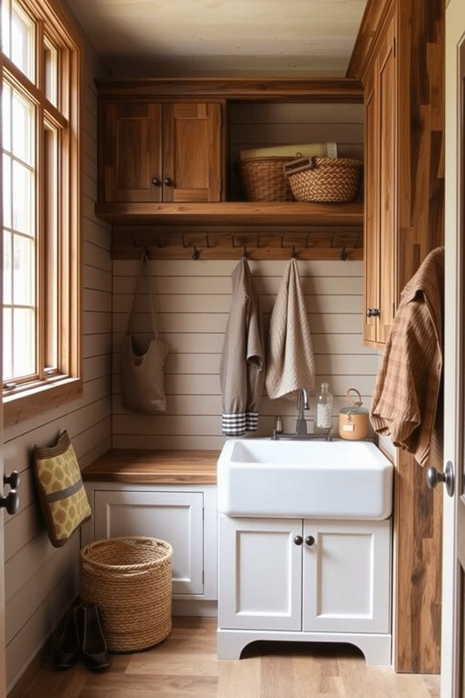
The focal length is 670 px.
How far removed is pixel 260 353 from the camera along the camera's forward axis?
9.95 ft

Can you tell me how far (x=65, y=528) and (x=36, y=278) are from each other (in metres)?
0.89

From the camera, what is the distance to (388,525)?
8.19 ft

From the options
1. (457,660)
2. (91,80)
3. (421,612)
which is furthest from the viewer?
(91,80)

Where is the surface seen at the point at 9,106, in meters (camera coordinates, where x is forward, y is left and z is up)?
(2.21, 0.73, 0.79)

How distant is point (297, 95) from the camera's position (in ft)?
9.82

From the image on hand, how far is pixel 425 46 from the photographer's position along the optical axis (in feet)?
7.07

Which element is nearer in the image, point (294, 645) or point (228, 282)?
point (294, 645)

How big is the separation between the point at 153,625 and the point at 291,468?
804 millimetres

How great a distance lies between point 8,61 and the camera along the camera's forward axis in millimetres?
2107

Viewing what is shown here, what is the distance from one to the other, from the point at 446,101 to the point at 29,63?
5.07 feet

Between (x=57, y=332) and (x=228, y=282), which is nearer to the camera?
(x=57, y=332)

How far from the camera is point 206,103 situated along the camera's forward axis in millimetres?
2941

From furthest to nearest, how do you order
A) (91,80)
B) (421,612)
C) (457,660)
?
1. (91,80)
2. (421,612)
3. (457,660)

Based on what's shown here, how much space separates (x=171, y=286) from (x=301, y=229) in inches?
26.4

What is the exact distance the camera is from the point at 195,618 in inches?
112

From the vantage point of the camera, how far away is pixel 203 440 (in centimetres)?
325

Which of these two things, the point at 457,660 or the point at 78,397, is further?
the point at 78,397

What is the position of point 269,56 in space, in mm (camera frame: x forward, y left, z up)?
(3029, -165, 1314)

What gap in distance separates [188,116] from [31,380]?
4.47ft

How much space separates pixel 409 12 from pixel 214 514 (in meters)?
1.98

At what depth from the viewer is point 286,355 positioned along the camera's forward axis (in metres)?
3.08

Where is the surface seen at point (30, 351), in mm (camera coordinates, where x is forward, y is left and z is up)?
(2412, 721, -9)
